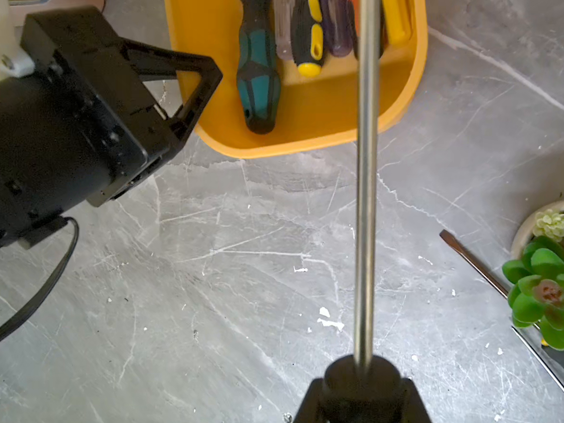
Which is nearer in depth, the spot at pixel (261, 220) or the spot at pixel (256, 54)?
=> the spot at pixel (256, 54)
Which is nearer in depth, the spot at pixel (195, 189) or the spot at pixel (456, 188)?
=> the spot at pixel (456, 188)
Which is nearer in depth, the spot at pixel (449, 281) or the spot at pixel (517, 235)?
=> the spot at pixel (517, 235)
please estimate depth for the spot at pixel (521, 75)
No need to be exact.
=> 0.20 m
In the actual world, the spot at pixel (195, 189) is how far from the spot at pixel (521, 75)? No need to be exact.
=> 0.28 m
